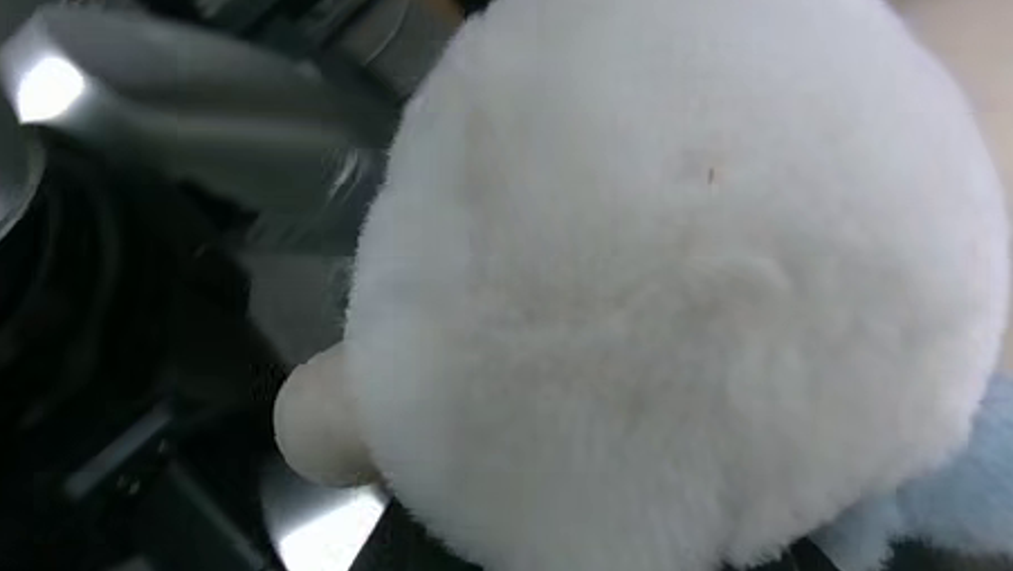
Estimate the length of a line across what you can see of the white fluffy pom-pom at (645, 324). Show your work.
Actual size ~ 6.8 cm
Endpoints: (313, 477), (991, 165)
Size in pixels = sqrt((991 - 313)**2 + (477 - 165)**2) = 746 px
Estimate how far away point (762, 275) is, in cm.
6.1
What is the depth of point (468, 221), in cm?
6.8
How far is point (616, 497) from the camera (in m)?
0.064
